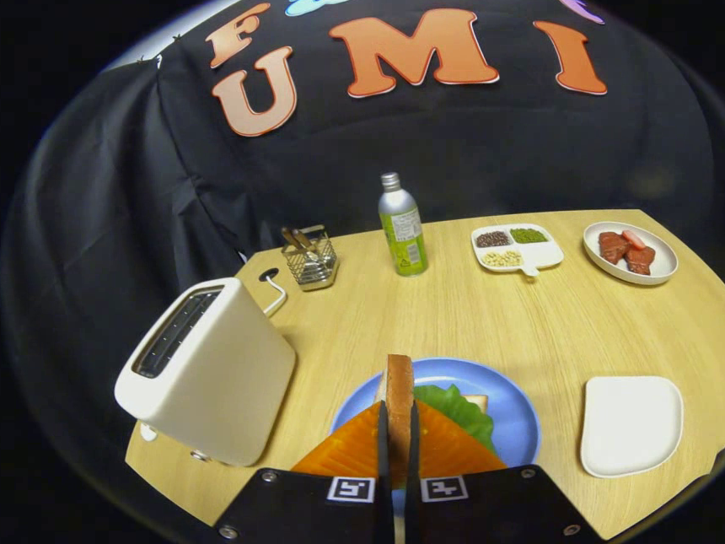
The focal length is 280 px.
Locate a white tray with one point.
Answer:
[630, 425]

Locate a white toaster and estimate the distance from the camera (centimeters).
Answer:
[212,369], 22.1 centimeters

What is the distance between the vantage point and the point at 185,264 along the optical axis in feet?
2.60

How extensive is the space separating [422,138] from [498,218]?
0.966 feet

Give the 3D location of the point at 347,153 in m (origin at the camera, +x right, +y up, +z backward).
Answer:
(-0.049, 0.365, -0.678)

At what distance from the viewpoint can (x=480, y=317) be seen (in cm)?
36.0

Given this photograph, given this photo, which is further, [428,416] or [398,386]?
[398,386]

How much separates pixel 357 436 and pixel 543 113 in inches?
30.20

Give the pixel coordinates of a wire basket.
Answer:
(310, 261)

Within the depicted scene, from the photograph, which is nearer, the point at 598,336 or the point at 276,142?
the point at 598,336

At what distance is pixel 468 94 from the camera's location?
487 millimetres

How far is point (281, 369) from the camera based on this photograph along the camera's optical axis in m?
0.33

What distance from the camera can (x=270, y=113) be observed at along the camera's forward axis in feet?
2.09

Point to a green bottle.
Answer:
[402, 226]

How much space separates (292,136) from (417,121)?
1.138 feet

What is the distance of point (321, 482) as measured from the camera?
2.31 inches

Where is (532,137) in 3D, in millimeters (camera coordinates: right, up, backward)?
(395, 395, -505)

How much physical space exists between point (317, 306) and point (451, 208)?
1.526 ft

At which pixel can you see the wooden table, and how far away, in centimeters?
(569, 331), 28.2 centimeters

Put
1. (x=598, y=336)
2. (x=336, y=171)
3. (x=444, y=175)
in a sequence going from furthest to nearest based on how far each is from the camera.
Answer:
(x=336, y=171) → (x=444, y=175) → (x=598, y=336)

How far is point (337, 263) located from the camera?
594mm

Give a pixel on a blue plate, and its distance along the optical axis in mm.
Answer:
(518, 416), 205 mm

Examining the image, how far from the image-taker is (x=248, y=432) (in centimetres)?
23.8
